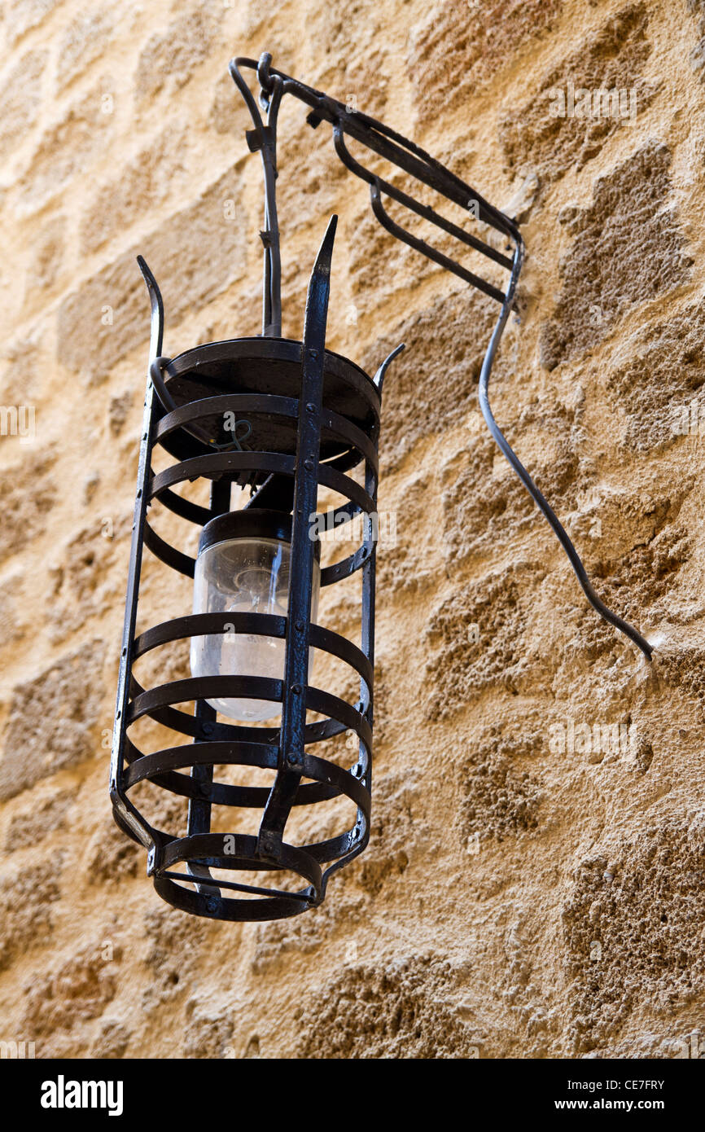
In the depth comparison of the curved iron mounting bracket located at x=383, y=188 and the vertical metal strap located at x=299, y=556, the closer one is the vertical metal strap.
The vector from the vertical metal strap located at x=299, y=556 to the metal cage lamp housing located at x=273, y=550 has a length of 0.10 m.
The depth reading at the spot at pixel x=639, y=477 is 1.65 m.
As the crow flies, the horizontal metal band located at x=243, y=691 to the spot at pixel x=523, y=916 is 0.41 m.
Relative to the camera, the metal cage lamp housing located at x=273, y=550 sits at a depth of 1.45 m.
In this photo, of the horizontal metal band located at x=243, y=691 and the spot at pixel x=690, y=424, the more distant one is the spot at pixel x=690, y=424.
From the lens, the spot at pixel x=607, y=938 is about 1.51 m away.
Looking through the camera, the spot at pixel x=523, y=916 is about 1.58 m away.
